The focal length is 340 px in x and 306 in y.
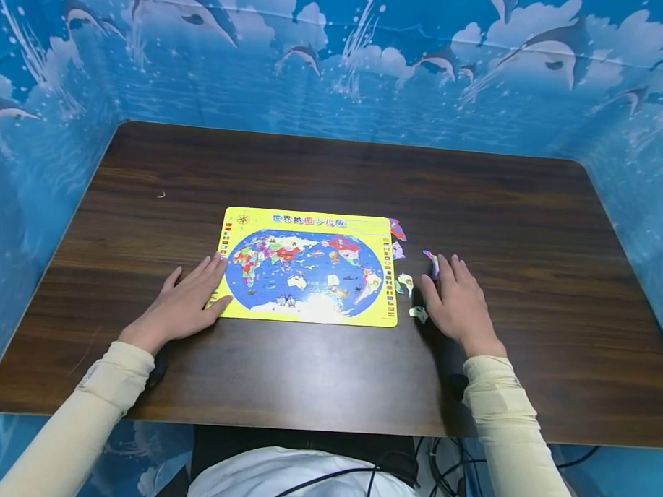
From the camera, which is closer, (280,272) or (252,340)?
(252,340)

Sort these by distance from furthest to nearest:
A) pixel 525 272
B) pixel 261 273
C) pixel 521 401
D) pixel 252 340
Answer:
pixel 525 272, pixel 261 273, pixel 252 340, pixel 521 401

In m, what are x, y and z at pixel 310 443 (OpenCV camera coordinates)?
(-0.033, 0.336, 0.530)

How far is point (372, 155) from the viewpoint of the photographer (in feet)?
2.428

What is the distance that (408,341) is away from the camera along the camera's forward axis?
0.529m

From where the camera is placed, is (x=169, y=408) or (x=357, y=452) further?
(x=357, y=452)

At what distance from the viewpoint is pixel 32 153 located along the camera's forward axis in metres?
0.478

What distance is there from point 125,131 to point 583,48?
0.836m

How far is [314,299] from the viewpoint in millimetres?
538

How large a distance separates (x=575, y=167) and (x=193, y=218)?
2.638 ft

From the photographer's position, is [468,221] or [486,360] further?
[468,221]

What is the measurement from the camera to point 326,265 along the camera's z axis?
0.572 meters

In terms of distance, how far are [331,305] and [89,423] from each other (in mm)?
331

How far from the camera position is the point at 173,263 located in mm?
540

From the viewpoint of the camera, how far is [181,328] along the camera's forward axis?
16.55 inches

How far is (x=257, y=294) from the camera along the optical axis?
0.530 metres

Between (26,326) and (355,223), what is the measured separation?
0.538 meters

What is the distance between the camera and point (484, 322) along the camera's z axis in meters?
0.470

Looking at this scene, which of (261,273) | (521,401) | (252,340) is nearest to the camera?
(521,401)

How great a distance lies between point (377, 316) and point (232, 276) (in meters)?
0.239

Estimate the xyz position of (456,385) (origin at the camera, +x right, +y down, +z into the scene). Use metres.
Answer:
(0.180, 0.222, 0.509)

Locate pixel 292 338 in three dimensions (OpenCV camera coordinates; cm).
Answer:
(-5.8, 14.8, 50.4)

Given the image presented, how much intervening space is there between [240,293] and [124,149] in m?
0.428
